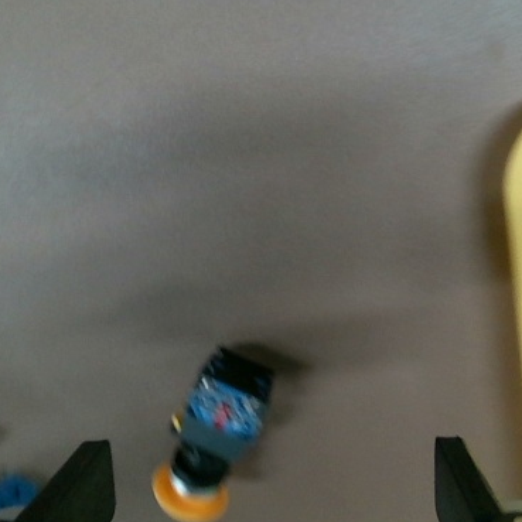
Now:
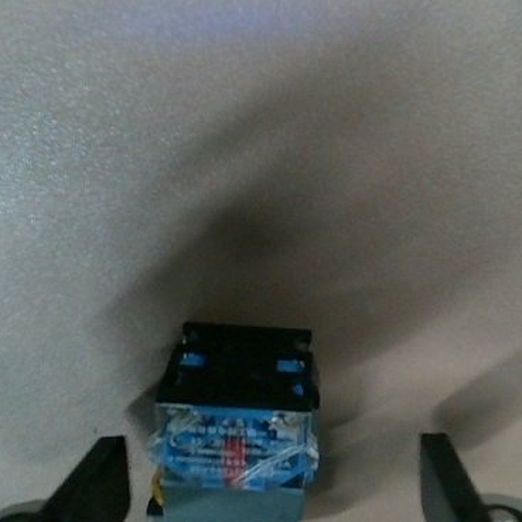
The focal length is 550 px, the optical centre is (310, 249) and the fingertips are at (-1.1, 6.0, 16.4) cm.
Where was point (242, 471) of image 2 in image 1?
[223, 421]
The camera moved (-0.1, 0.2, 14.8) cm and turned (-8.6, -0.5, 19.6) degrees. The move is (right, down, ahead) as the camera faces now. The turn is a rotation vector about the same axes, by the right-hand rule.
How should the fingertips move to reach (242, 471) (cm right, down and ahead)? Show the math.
In image 1: (223, 421)
Lens distortion: small
With the camera's turn undone = (223, 421) rotated by (8.6, 0.5, -19.6) degrees = (278, 353)
Shift in y = 353 − 471 = -118 px
Pixels from centre = 353 − 249 = 104 px
Depth = (focal length × move down − pixels from centre × move ahead) / shift = (550 × 0.2 − 104 × 14.8) / (-118) = (110 − 1539.2) / (-118) = -1429.2 / (-118) = 12.1 cm
Right of the camera = (x − centre x) × depth / focal length = (242 − 310) × 12.1 / 550 = -1.5 cm
Down from the camera = (y − centre y) × depth / focal length = (471 − 249) × 12.1 / 550 = 4.9 cm
From the fingertips = (right, down, depth) − fingertips = (-1.5, 4.9, 12.1) − (-1.1, 6.0, 16.4) = (-0.4, -1.1, -4.3) cm
Between the fingers? maybe
